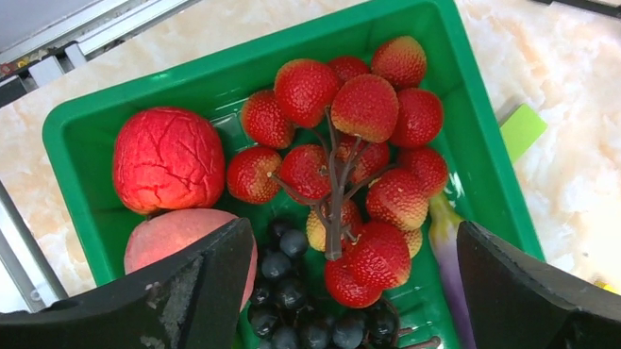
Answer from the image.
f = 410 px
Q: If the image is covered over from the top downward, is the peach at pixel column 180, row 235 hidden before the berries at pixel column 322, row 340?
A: yes
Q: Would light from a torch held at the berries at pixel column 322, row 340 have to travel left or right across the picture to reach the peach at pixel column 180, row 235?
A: left
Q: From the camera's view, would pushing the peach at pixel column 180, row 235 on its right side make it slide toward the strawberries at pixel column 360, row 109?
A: no
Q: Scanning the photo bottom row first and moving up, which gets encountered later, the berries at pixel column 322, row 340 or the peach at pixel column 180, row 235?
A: the peach
